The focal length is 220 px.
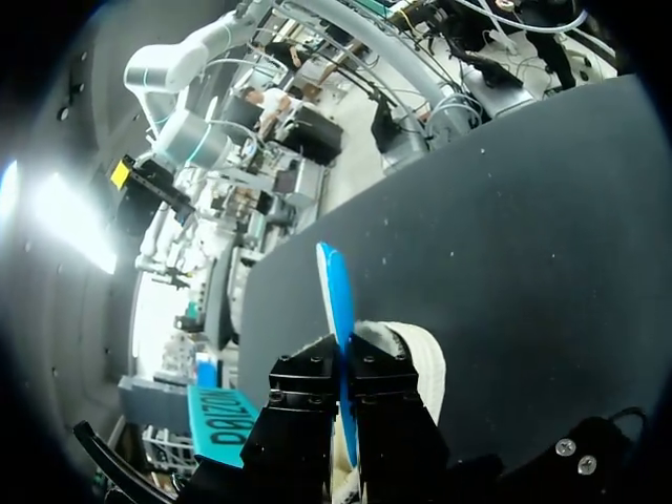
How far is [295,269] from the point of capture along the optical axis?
386 millimetres

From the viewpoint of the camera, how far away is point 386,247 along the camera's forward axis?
22.5cm

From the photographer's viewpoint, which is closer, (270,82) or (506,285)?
(506,285)

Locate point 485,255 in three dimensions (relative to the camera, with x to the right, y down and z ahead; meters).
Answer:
(0.106, -0.002, 0.140)

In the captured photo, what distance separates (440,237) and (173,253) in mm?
2397

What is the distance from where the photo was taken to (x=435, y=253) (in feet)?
0.582

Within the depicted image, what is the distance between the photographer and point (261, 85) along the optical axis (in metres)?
3.754

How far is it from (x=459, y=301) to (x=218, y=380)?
1.393 meters

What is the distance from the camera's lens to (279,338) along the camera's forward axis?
0.369 m

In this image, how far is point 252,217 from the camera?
3.092 meters

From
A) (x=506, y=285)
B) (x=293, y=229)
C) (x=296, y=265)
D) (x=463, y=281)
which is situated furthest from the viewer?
(x=293, y=229)

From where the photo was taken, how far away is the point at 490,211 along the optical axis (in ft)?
0.467

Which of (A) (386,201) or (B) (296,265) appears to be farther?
(B) (296,265)

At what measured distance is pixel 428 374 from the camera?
0.385 ft

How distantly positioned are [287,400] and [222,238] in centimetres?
475.5

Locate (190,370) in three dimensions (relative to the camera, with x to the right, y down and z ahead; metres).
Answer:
(-3.597, 2.648, 3.853)

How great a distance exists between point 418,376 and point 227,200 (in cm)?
351.8

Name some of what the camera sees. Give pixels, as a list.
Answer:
- thin blue insole (334,285)
